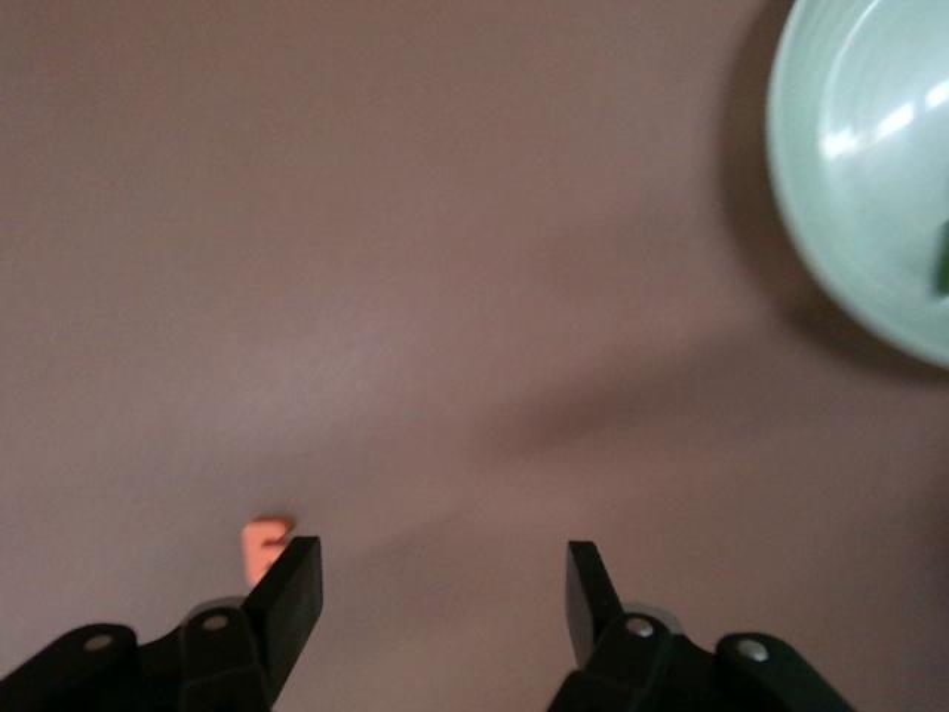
TCP approach offset of the mint green plate seen at <857, 100> = 7.9 cm
left or right from the fingertips to the mint green plate seen at <857, 100> = right
Wrist-cam up/down from the gripper's centerline toward the mint green plate seen at <857, 100> = up
